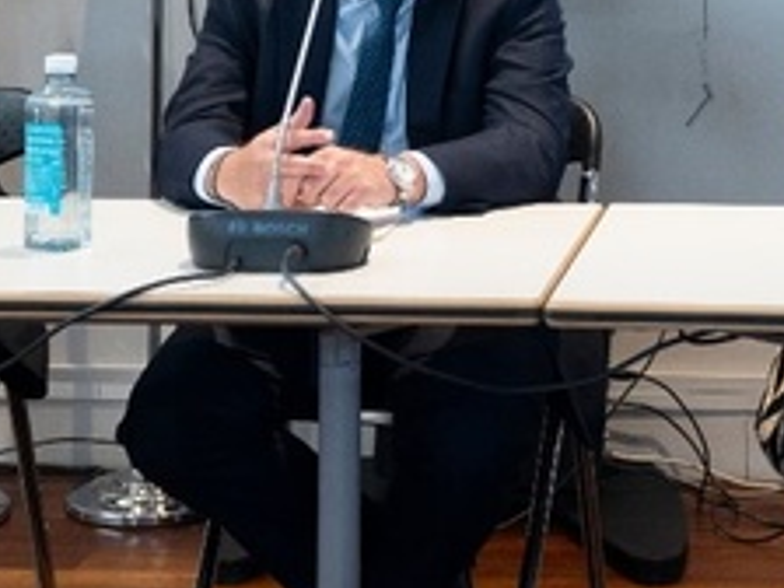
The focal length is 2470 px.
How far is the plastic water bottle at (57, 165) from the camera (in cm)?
294.9
